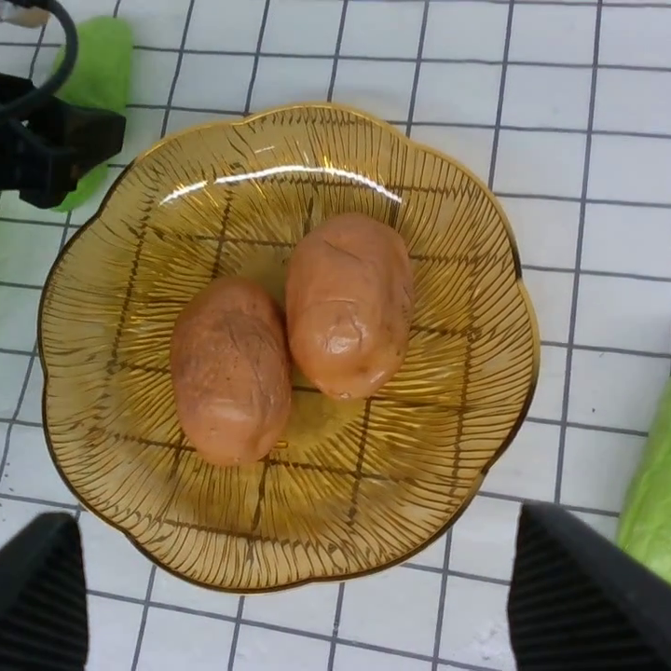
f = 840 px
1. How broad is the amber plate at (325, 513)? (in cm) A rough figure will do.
25 centimeters.
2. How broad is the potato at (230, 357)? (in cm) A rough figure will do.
6 centimeters.
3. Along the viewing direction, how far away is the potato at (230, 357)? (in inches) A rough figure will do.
16 inches.
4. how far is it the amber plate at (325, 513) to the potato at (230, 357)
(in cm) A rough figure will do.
10 centimeters.
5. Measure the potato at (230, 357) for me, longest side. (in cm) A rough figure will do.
9 centimeters.
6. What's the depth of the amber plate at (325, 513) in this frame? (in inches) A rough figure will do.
17 inches.
